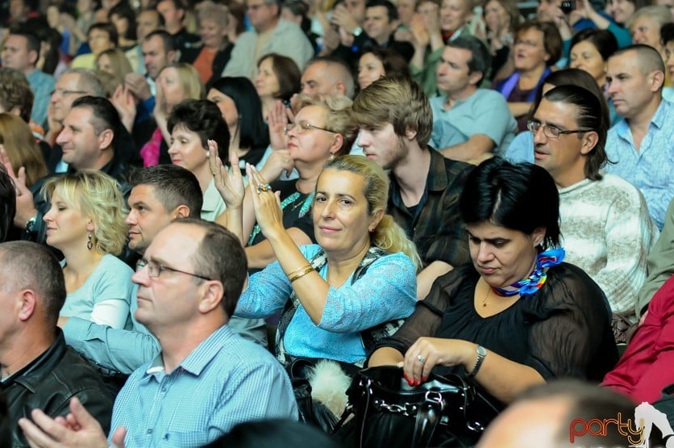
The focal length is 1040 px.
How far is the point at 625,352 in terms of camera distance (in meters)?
2.94

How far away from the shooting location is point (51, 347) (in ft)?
9.33

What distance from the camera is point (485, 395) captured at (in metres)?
2.79

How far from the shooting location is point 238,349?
8.14ft

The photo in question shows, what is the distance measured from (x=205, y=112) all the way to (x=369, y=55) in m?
1.49

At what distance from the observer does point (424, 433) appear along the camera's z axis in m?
2.56

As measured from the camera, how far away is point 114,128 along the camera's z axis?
5.29 m

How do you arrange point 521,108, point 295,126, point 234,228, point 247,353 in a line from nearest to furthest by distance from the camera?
1. point 247,353
2. point 234,228
3. point 295,126
4. point 521,108

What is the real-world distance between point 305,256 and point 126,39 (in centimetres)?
631

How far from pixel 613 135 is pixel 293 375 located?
232cm

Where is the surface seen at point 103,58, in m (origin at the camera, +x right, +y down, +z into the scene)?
(-1.64, -1.16, 7.30)

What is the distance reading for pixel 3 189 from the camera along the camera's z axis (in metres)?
3.98

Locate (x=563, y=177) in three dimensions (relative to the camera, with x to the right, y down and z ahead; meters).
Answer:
(0.87, -0.18, 4.01)

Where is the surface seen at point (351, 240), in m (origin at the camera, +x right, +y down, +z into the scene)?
(0.05, 0.05, 3.37)

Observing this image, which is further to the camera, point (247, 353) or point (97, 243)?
point (97, 243)

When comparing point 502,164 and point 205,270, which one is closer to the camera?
point 205,270

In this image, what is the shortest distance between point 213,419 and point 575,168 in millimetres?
2118

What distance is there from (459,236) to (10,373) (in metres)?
1.64

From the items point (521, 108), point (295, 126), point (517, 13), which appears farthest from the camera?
point (517, 13)

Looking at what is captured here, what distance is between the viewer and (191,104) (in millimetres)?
4902

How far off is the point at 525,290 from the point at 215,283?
0.96 meters

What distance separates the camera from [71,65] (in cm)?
881

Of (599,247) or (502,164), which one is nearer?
(502,164)
